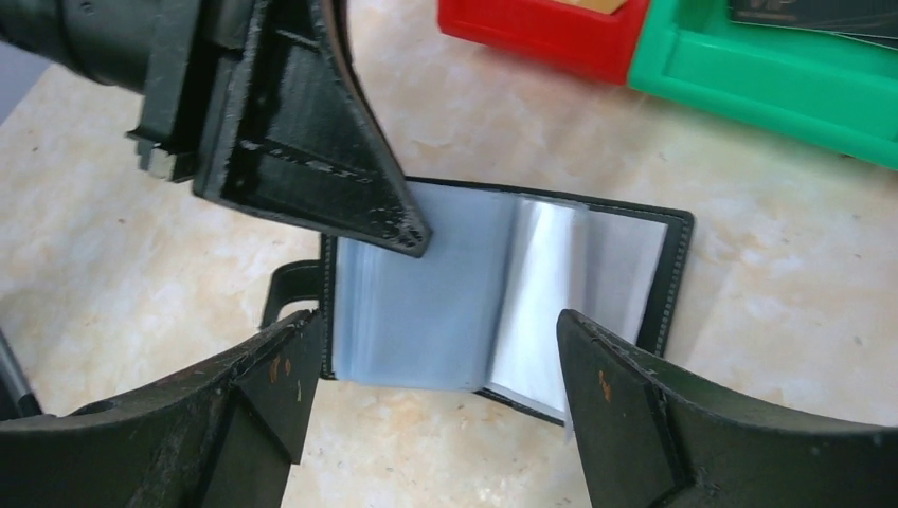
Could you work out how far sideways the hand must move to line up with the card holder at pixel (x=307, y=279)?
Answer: 5.7 centimeters to the left
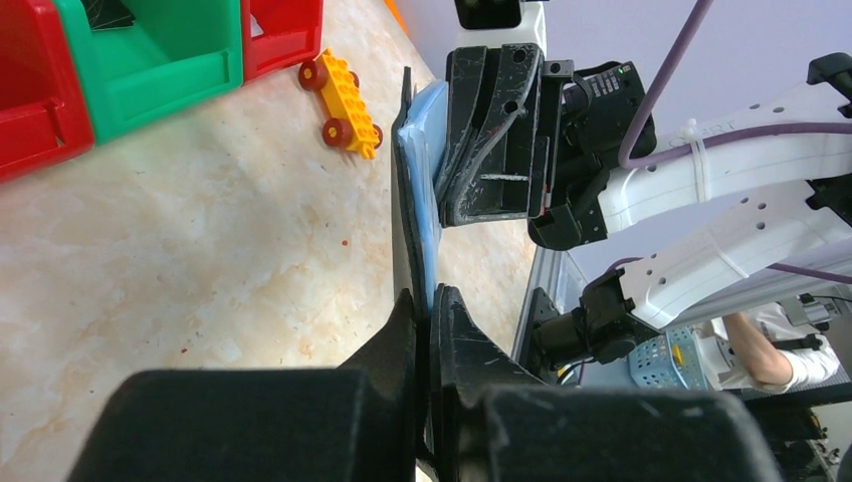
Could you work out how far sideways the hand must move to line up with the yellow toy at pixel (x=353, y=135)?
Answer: 7.7 centimeters to the left
